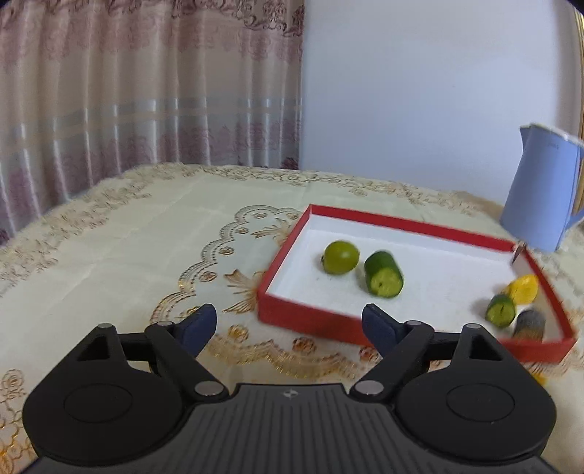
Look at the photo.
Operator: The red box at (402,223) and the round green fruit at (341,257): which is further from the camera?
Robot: That would be the red box.
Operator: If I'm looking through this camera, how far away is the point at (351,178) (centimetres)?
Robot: Estimated at 58.0 cm.
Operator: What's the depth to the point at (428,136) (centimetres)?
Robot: That's 97.5 cm.
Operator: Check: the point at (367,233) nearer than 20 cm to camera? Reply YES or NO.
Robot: NO
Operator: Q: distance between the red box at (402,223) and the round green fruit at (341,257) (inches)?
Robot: Around 4.9 in.
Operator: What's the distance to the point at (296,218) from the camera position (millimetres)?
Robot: About 394 mm.
